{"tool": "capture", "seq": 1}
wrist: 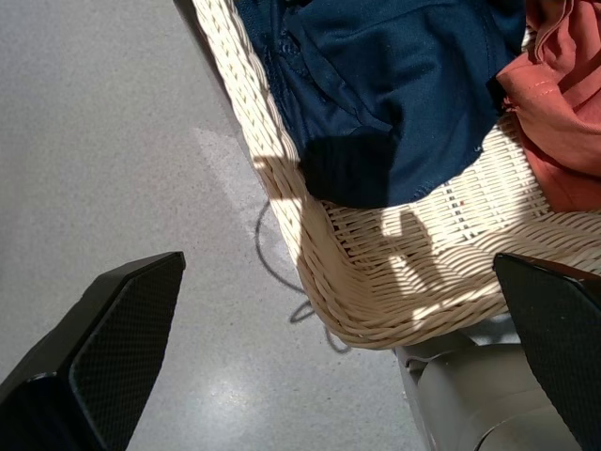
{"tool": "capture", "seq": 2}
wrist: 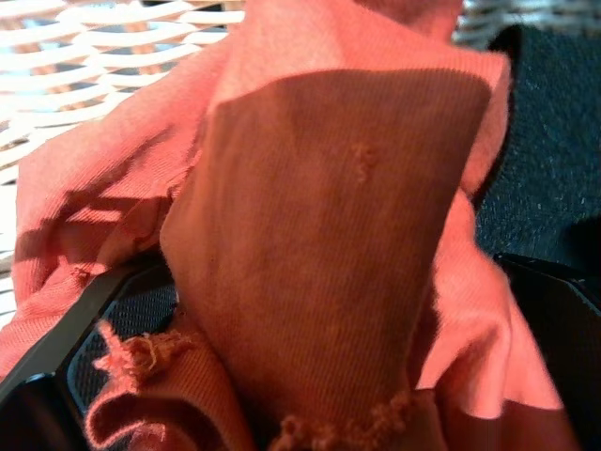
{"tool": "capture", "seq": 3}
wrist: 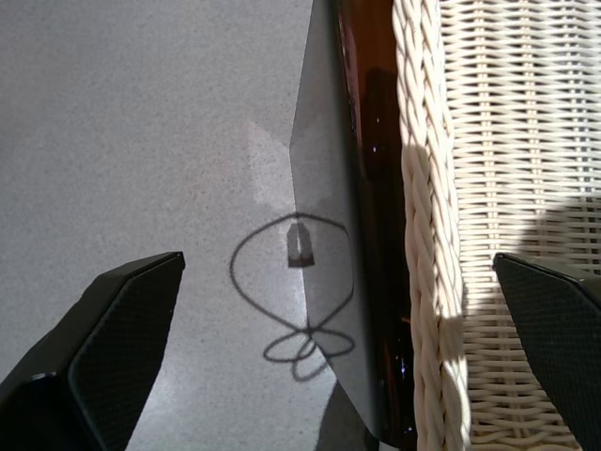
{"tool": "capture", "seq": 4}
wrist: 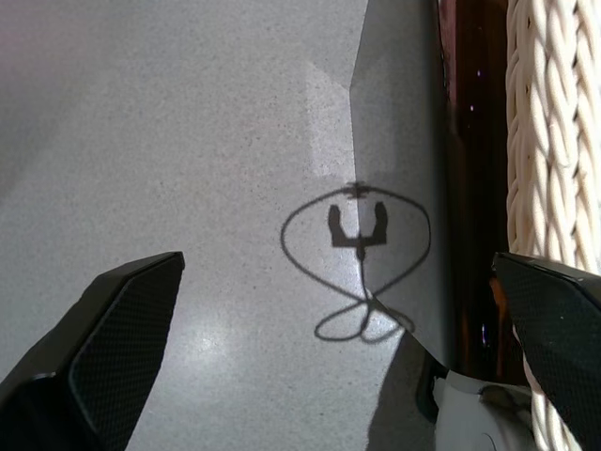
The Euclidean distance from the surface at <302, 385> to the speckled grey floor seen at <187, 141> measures 0.42 m.
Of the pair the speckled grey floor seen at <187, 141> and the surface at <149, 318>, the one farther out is the speckled grey floor seen at <187, 141>.
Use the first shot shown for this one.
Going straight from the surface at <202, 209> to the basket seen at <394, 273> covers 0.47 m.
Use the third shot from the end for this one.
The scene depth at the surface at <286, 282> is 0.07 m.
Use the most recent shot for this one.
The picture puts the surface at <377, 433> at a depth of 0.51 m.
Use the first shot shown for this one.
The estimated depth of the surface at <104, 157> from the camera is 0.66 m.
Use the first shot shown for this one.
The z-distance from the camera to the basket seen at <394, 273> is 0.24 m.
